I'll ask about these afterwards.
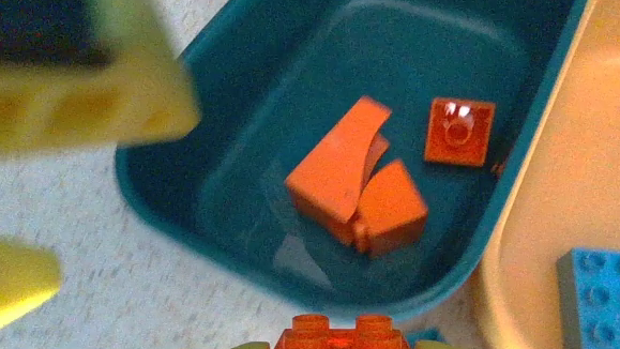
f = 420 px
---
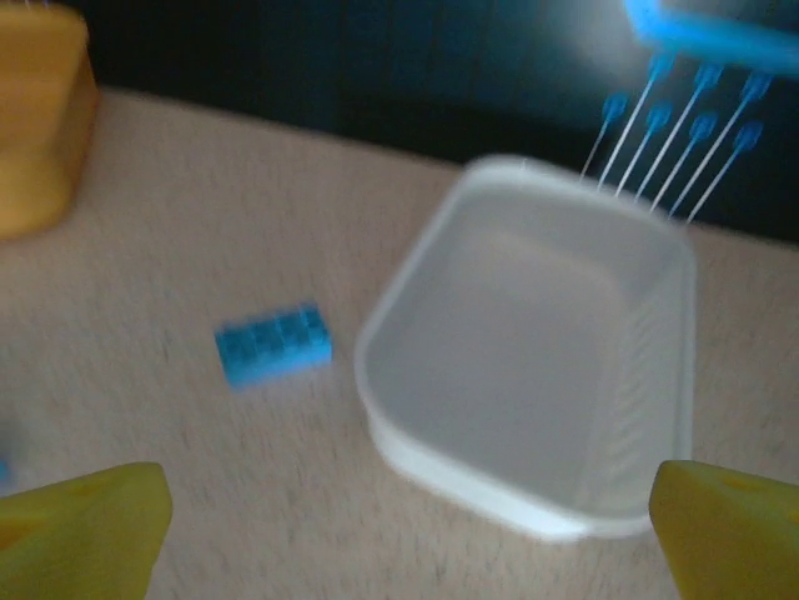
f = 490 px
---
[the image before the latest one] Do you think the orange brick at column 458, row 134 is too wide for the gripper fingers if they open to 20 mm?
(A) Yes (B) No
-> (A)
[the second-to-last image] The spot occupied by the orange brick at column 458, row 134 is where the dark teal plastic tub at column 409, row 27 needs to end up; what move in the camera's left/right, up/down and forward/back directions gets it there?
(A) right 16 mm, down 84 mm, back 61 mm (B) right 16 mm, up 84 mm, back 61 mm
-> (A)
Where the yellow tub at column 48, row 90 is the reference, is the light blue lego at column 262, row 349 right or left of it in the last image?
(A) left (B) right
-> (B)
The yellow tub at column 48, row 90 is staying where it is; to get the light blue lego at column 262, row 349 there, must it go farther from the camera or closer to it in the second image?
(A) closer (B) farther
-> (B)
